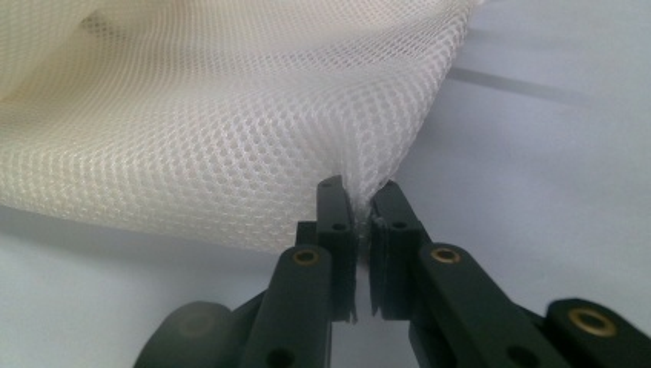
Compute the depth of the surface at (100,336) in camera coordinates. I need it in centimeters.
12.3cm.
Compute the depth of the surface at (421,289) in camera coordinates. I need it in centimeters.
6.7cm.
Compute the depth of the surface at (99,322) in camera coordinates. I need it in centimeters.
12.6cm.
